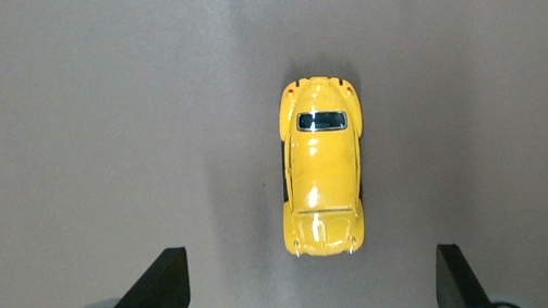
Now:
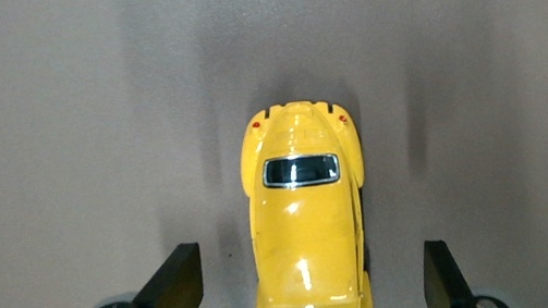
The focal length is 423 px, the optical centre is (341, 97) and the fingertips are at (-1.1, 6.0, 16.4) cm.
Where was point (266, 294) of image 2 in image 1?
[293, 204]
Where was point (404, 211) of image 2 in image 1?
[389, 155]
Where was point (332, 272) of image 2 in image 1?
[339, 188]
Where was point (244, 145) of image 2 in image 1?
[282, 104]
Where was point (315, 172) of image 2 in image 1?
[330, 122]
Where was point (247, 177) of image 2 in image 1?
[284, 124]
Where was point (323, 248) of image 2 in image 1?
[334, 171]
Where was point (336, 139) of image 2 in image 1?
[344, 102]
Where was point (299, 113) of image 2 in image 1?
[319, 84]
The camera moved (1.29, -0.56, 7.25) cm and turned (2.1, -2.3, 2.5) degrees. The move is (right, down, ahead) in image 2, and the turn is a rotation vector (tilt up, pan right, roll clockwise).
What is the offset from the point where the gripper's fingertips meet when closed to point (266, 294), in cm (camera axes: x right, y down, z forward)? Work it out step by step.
Same point in image 1: (293, 204)
Lens distortion: small
Without the rotation = (293, 204) rotated by (-2.1, 2.3, -2.5) degrees = (315, 222)
Parallax in y = 222 − 294 = -72 px
Pixels from centre = 222 − 97 = 125 px
Depth = (focal length × move down − pixels from centre × move ahead) ÷ parallax = (423 × (-0.56) − 125 × 7.25) ÷ (-72) = (-236.88 − 906.25) ÷ (-72) = -1143.13 ÷ (-72) = 15.9 cm
Right of the camera = (x − centre x) × depth ÷ focal length = (266 − 341) × 15.9 ÷ 423 = -2.8 cm
Down from the camera = (y − centre y) × depth ÷ focal length = (294 − 97) × 15.9 ÷ 423 = 7.4 cm
Offset = (right, down, depth) − fingertips = (-2.8, 7.4, 15.9) − (-1.1, 6.0, 16.4) = (-1.7, 1.4, -0.5) cm
Between the fingers? maybe
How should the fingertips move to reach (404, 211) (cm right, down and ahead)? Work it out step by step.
Same point in image 1: (389, 155)
Lens distortion: small
Without the rotation = (389, 155) rotated by (-2.1, 2.3, -2.5) degrees = (409, 169)
Parallax in y = 169 − 211 = -42 px
Pixels from centre = 169 − 97 = 72 px
Depth = (focal length × move down − pixels from centre × move ahead) ÷ parallax = (423 × (-0.56) − 72 × 7.25) ÷ (-42) = (-236.88 − 522) ÷ (-42) = -758.88 ÷ (-42) = 18.1 cm
Right of the camera = (x − centre x) × depth ÷ focal length = (404 − 341) × 18.1 ÷ 423 = 2.7 cm
Down from the camera = (y − centre y) × depth ÷ focal length = (211 − 97) × 18.1 ÷ 423 = 4.9 cm
Offset = (right, down, depth) − fingertips = (2.7, 4.9, 18.1) − (-1.1, 6.0, 16.4) = (3.8, -1.1, 1.7) cm
Between the fingers? no
